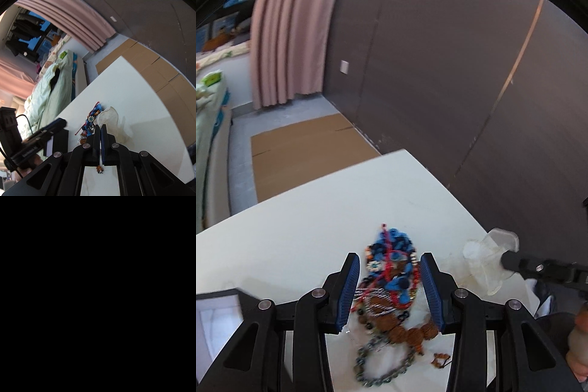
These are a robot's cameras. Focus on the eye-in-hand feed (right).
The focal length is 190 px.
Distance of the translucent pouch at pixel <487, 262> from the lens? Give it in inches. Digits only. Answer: 5.8
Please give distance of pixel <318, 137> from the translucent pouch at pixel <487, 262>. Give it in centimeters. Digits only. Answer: 108.9
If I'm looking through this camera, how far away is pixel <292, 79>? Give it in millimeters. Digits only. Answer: 1074
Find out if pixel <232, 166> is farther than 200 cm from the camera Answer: no
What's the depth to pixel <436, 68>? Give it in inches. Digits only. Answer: 21.7
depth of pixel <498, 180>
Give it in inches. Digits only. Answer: 21.1
